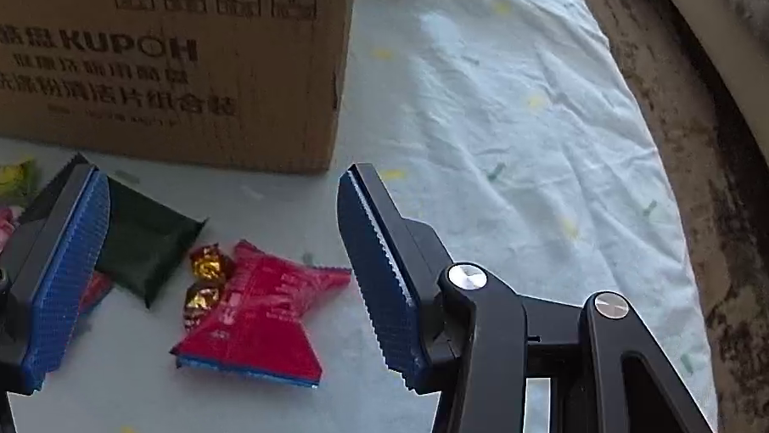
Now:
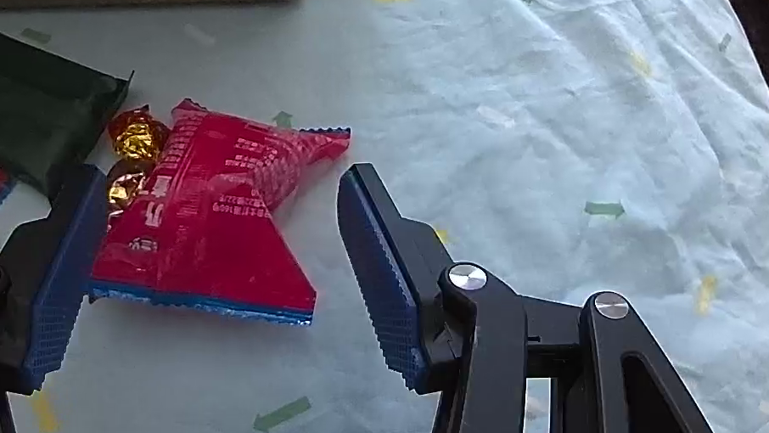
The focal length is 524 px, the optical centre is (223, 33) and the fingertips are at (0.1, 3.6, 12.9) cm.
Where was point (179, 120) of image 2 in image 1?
[242, 257]
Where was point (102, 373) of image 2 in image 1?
[175, 415]
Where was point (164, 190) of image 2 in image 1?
[236, 302]
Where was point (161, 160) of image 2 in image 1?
[231, 283]
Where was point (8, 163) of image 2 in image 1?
[113, 273]
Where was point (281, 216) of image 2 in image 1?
[305, 321]
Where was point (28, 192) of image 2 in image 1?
[125, 293]
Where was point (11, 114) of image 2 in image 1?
[115, 238]
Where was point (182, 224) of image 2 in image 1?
[246, 323]
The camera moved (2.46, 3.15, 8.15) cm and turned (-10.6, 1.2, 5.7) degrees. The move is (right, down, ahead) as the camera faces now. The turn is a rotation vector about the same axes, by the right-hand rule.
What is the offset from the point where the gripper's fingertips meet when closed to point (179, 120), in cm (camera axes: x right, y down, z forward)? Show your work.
In image 1: (242, 257)
Lens distortion: too large to triangulate
Depth by eye ≈ 14.8 cm
Right of the camera = (x - centre x) × depth / focal length = (179 - 223) × 14.8 / 524 = -1.2 cm
Down from the camera = (y - centre y) × depth / focal length = (120 - 33) × 14.8 / 524 = 2.5 cm
From the fingertips = (right, down, depth) - fingertips = (-1.2, 2.5, 14.8) - (0.1, 3.6, 12.9) = (-1.3, -1.1, 1.9) cm
Is that point where the fingertips would close? no
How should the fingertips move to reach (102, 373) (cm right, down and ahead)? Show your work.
In image 1: (175, 415)
Lens distortion: too large to triangulate
Depth by eye ≈ 12.3 cm
Right of the camera ≈ -3.4 cm
Down from the camera ≈ 9.6 cm
From the fingertips = (right, down, depth) - fingertips = (-3.4, 9.6, 12.3) - (0.1, 3.6, 12.9) = (-3.5, 6.0, -0.6) cm
Is that point where the fingertips would close? no
